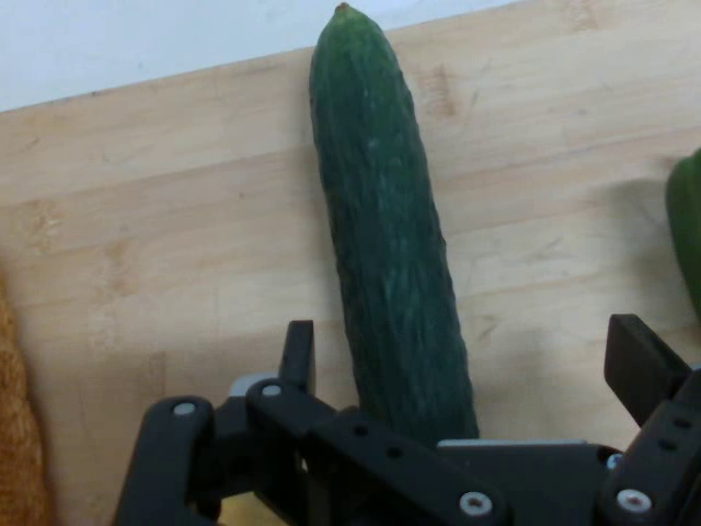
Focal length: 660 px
From the camera's point of view, is pixel (666, 501) or pixel (118, 144) farther away?
Pixel (118, 144)
From the camera's point of view, is pixel (25, 173) or pixel (83, 493) farther away?
Pixel (25, 173)
From the camera's point of view, is the cucumber located at (389, 251) or pixel (559, 152) farther away?
Pixel (559, 152)
Pixel (41, 367) is how far from the camera? Round it.
~24cm
